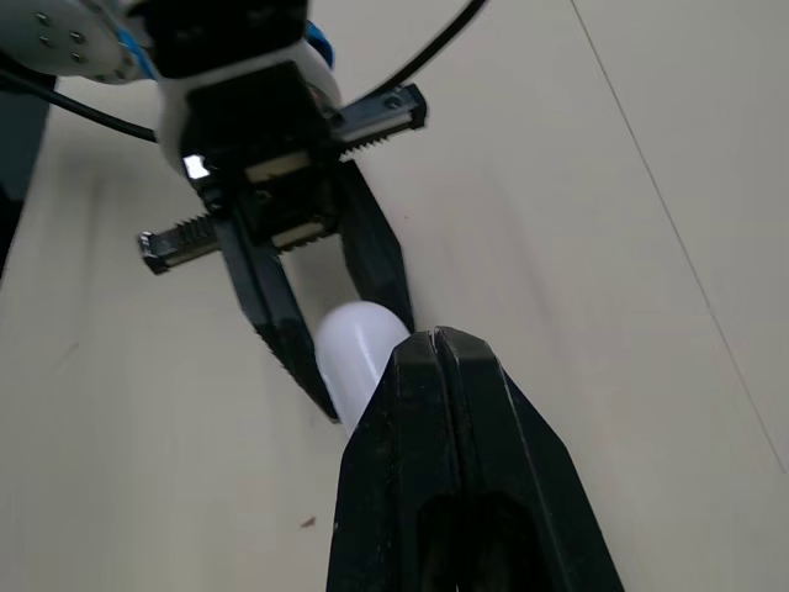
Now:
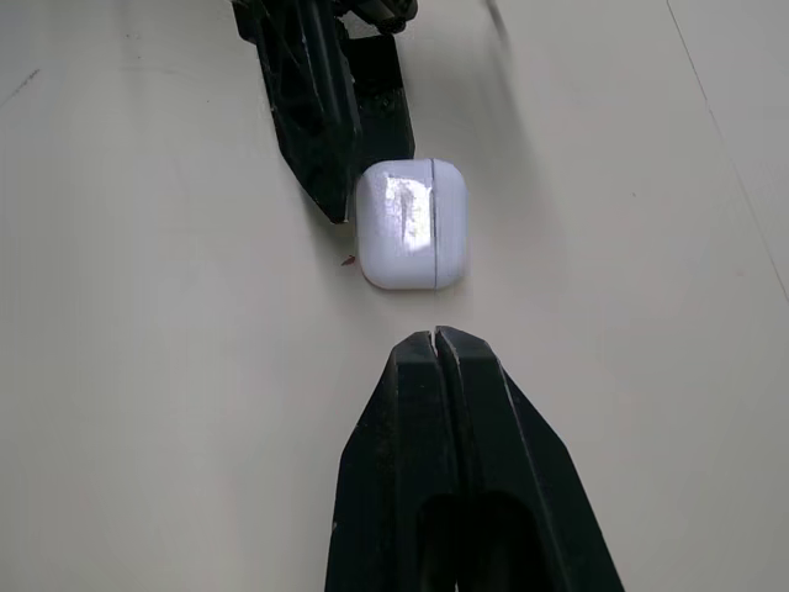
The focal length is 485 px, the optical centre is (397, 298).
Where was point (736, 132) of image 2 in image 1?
[713, 335]
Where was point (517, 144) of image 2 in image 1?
hidden
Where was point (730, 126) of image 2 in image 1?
[705, 328]
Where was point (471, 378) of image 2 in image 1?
on the gripper
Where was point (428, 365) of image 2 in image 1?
on the gripper
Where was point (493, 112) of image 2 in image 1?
hidden
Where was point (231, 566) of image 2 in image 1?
out of view
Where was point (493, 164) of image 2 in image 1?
hidden
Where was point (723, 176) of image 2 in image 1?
[694, 385]
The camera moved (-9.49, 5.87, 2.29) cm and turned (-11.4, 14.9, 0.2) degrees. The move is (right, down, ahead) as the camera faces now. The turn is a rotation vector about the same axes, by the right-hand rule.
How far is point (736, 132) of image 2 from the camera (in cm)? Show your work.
Match in image 1: (713, 335)
Lens distortion: small
With the camera's turn undone = (713, 335) rotated by (11.4, -14.9, -0.2) degrees = (557, 238)
Disparity in x = 557 - 736 = -179 px
Pixels from centre = 557 - 397 = 160 px
Depth = (focal length × move right - pixels from centre × move ahead) / disparity = (485 × (-9.49) - 160 × 2.29) / (-179) = (-4602.65 - 366.4) / (-179) = -4969.05 / (-179) = 27.8 cm
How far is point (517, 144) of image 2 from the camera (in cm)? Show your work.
Match in image 1: hidden, so can't triangulate
Depth by eye ≈ 23.4 cm
